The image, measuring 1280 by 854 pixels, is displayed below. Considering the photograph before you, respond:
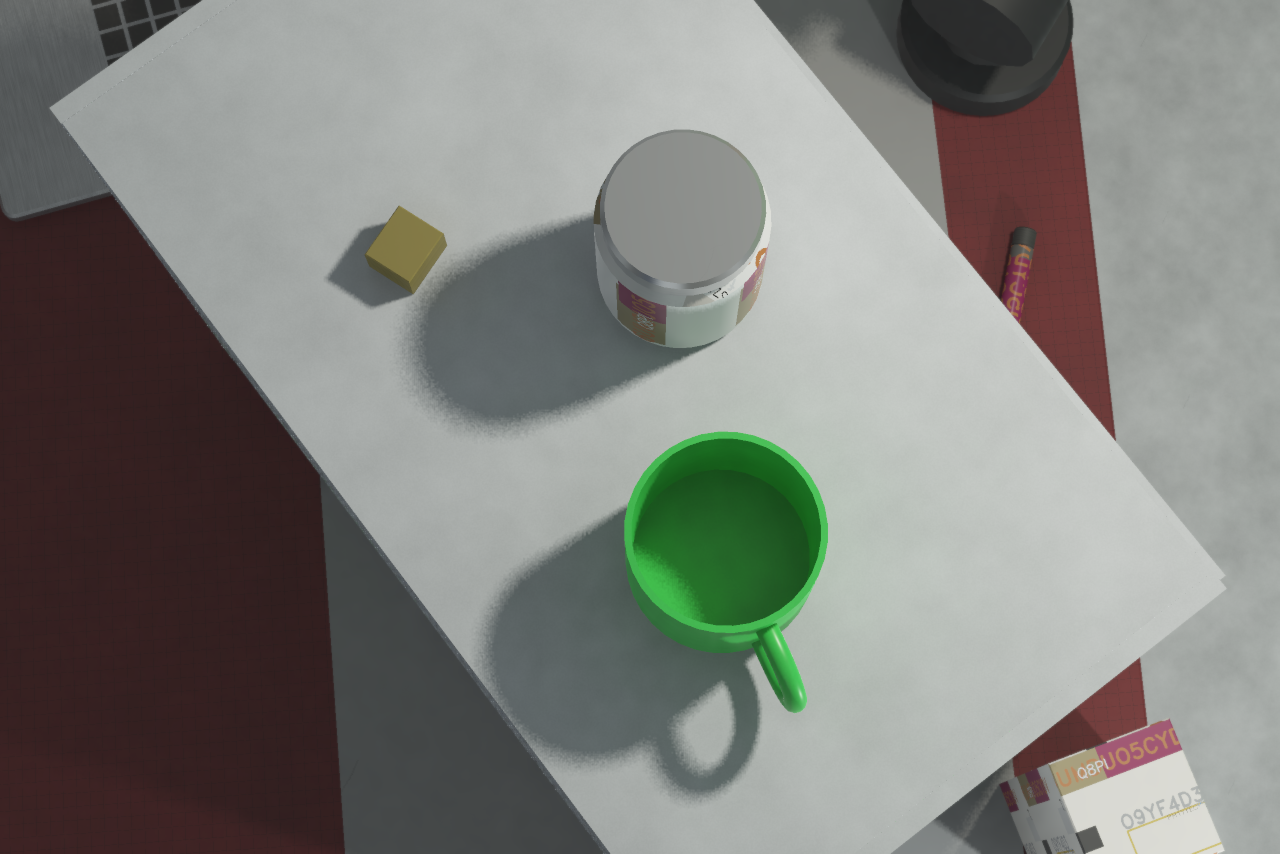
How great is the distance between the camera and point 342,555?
5.217ft

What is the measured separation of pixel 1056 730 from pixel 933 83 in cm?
43.4

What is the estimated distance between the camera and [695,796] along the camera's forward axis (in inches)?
42.44

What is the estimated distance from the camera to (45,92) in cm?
164.2

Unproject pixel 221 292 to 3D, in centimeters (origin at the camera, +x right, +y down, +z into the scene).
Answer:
(-19.3, -6.2, 112.5)

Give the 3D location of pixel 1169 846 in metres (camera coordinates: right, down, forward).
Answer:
(0.296, 0.234, 1.359)

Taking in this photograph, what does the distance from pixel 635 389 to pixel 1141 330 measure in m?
1.228

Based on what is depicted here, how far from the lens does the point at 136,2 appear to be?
1654 millimetres

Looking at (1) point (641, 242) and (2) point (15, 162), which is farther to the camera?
(2) point (15, 162)

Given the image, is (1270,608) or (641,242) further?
(1270,608)

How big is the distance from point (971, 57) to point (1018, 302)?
0.542 ft

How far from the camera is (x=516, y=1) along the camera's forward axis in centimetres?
115.4

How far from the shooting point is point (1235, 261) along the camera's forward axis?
7.422ft

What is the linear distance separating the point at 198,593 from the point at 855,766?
63.6 cm

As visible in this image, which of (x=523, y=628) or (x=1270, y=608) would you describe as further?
(x=1270, y=608)

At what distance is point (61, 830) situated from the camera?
1.555 metres

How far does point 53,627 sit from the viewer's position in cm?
158.1
